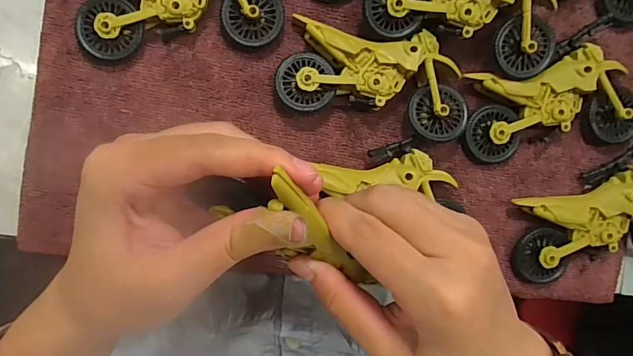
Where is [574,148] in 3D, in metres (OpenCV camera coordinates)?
(0.175, -0.020, 0.300)

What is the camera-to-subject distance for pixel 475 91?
0.942 ft

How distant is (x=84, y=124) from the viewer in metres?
0.25

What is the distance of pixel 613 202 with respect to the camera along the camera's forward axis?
0.28 m

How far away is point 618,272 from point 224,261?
29.1 centimetres

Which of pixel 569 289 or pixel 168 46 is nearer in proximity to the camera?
pixel 168 46

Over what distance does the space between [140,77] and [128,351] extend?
0.26 meters

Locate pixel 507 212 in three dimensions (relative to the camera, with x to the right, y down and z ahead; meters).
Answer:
(0.128, 0.023, 0.295)

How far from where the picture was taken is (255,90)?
26.6 centimetres

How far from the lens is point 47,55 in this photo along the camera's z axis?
0.802 feet

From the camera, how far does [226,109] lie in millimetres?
263

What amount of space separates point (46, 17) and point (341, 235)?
0.22 metres

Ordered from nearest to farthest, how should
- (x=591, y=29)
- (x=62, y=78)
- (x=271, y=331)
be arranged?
(x=62, y=78)
(x=591, y=29)
(x=271, y=331)

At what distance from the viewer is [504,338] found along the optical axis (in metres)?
0.17

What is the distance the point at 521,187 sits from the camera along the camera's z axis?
294 millimetres

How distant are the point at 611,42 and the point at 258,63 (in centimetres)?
23.9

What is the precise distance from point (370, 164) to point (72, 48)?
19.3cm

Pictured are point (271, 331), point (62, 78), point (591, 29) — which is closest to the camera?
point (62, 78)

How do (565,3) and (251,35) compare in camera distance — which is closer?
(251,35)

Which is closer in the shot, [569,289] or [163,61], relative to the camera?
[163,61]

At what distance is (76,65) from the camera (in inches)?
9.76

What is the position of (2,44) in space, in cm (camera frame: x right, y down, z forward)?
(-18.7, -8.0, 24.8)

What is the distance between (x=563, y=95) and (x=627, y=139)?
0.06 m
